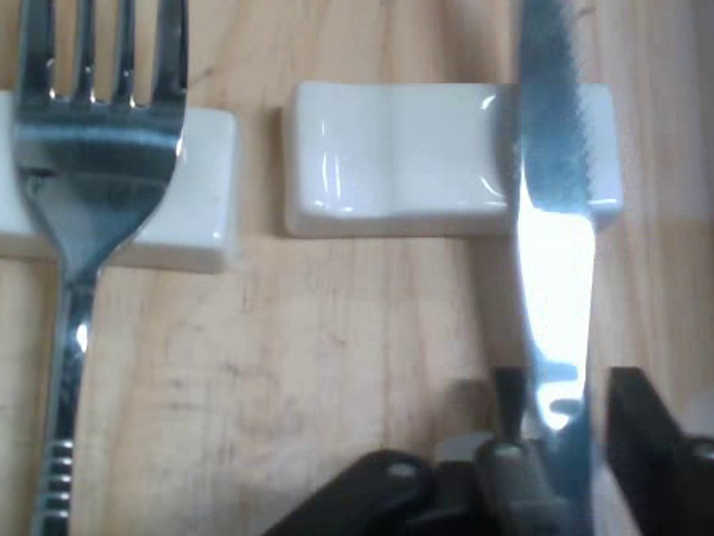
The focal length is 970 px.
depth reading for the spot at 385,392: 21.8 cm
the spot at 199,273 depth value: 22.0 cm
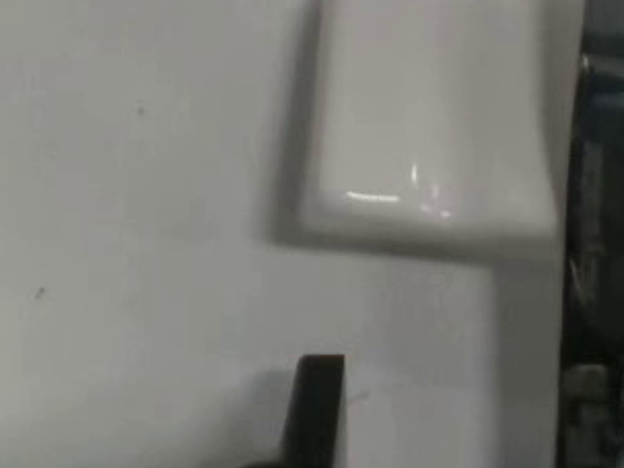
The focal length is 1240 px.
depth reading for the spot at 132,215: 19.4 cm
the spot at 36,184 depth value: 19.4 cm
